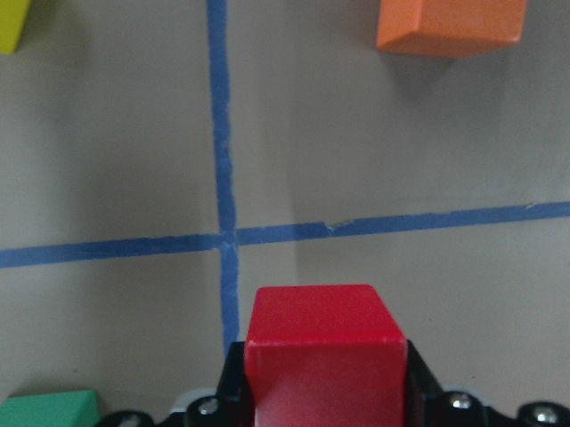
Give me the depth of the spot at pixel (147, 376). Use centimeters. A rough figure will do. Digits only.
24
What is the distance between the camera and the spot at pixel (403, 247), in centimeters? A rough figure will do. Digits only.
24
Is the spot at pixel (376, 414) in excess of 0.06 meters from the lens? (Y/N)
Y
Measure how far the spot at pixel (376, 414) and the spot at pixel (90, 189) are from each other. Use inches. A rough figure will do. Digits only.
7
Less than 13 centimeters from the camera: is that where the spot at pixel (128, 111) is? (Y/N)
N
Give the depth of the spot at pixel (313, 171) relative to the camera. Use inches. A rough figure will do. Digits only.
9
